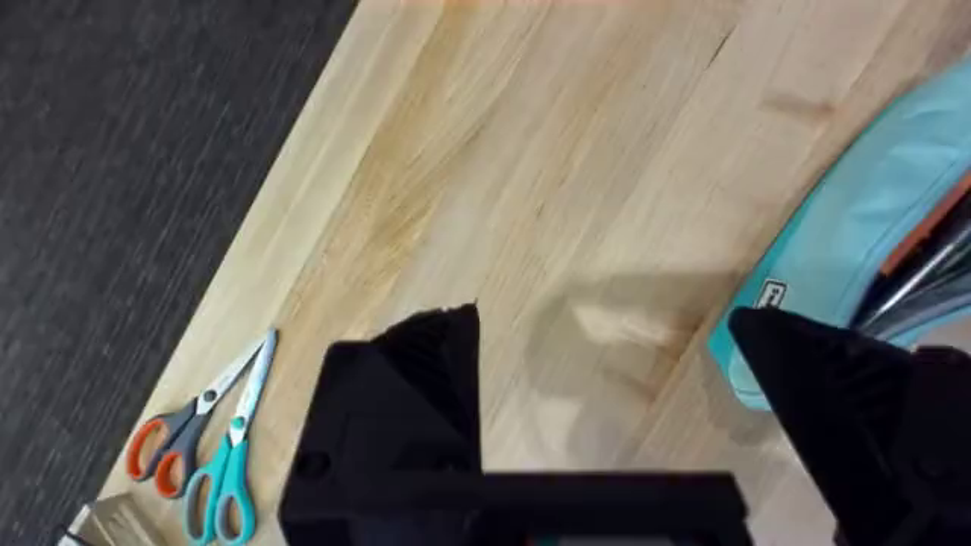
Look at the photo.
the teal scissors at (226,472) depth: 50.6 centimeters
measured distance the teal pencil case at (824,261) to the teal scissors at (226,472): 50.5 centimeters
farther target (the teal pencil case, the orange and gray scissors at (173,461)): the orange and gray scissors
